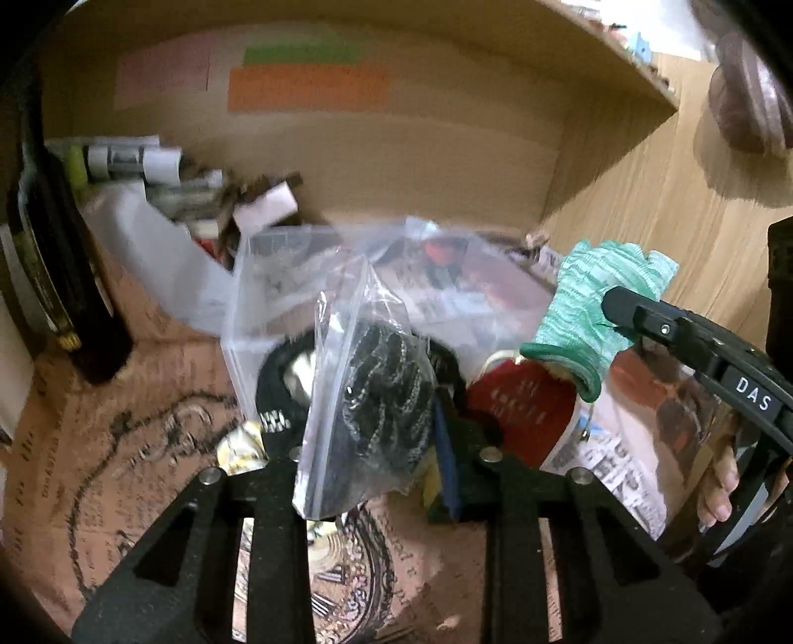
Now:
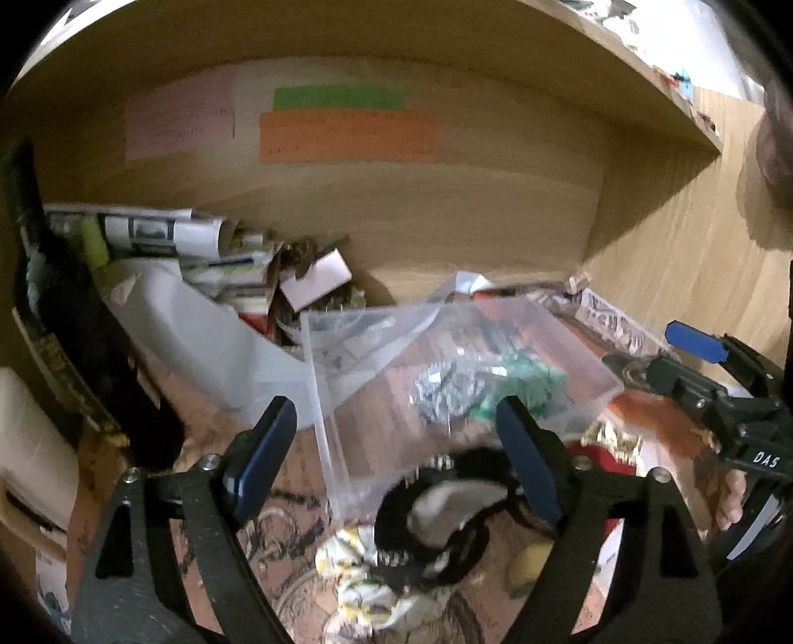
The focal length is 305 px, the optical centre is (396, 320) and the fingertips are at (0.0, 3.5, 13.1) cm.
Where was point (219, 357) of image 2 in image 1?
[167, 268]
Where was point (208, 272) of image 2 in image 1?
[169, 195]
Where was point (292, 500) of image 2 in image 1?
[212, 399]
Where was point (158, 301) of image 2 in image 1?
[122, 214]
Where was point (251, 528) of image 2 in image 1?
[170, 424]
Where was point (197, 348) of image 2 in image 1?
[149, 257]
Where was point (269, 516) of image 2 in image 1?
[189, 414]
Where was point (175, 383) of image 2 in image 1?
[128, 289]
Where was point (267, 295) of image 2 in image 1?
[219, 219]
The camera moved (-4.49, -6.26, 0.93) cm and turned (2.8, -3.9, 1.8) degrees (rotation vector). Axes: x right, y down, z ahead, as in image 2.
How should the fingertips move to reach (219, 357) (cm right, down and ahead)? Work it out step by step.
Match in image 1: (167, 268)
Lens distortion: too large to triangulate
Depth ~ 23.4 cm
Right of the camera ~ -15.5 cm
Down from the camera ~ 3.2 cm
From the fingertips = (right, down, depth) - fingertips = (-15.5, 3.2, 23.4) - (0.0, 3.5, 13.1) = (-15.5, -0.3, 10.3) cm
Between the fingers? no
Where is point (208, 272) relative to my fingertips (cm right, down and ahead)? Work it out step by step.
Match in image 1: (169, 195)
Lens distortion: too large to triangulate
Depth ~ 22.4 cm
Right of the camera ~ -16.2 cm
Down from the camera ~ -4.1 cm
From the fingertips = (right, down, depth) - fingertips = (-16.2, -4.1, 22.4) - (0.0, 3.5, 13.1) = (-16.2, -7.6, 9.3) cm
Between the fingers? no
